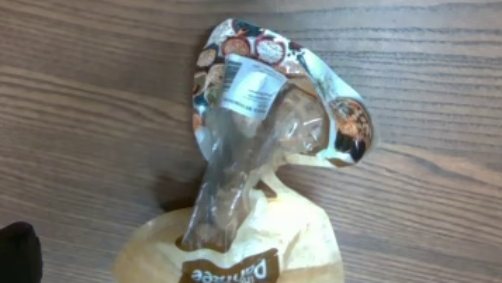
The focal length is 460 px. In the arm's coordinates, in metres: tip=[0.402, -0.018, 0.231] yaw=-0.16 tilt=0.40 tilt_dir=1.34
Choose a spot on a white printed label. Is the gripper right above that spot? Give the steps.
White printed label: pixel (252, 85)
Going straight down, the gripper lands at: (263, 125)
Offset right in the picture ≈ -0.007 m
Offset up in the picture ≈ 0.025 m
Picture right, in the arm's axes = (cos(yaw), sin(yaw)) = (cos(-0.16), sin(-0.16)) = (0.987, -0.159)
Picture up, in the arm's axes = (-sin(yaw), cos(yaw)) = (0.159, 0.987)
Move = offset right · picture right + offset up · picture up = -0.007 · (0.987, -0.159) + 0.025 · (0.159, 0.987) = (-0.003, 0.026) m
Goal = tip + move = (0.402, -0.018) + (-0.003, 0.026) = (0.399, 0.008) m
Distance to move = √((-0.003)² + 0.026²) = 0.026 m
Lined up (within 0.02 m)? 0.026 ≥ 0.02, so no
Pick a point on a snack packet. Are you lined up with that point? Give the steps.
Snack packet: pixel (231, 263)
Going straight down, the gripper lands at: (263, 125)
Offset right in the picture ≈ -0.019 m
Offset up in the picture ≈ -0.089 m
Picture right, in the arm's axes = (cos(yaw), sin(yaw)) = (cos(-0.16), sin(-0.16)) = (0.987, -0.159)
Picture up, in the arm's axes = (-sin(yaw), cos(yaw)) = (0.159, 0.987)
Move = offset right · picture right + offset up · picture up = -0.019 · (0.987, -0.159) + (-0.089) · (0.159, 0.987) = (-0.033, -0.085) m
Goal = tip + move = (0.402, -0.018) + (-0.033, -0.085) = (0.369, -0.103) m
Distance to move = √((-0.033)² + (-0.085)²) = 0.091 m
Lined up (within 0.02 m)? 0.091 ≥ 0.02, so no
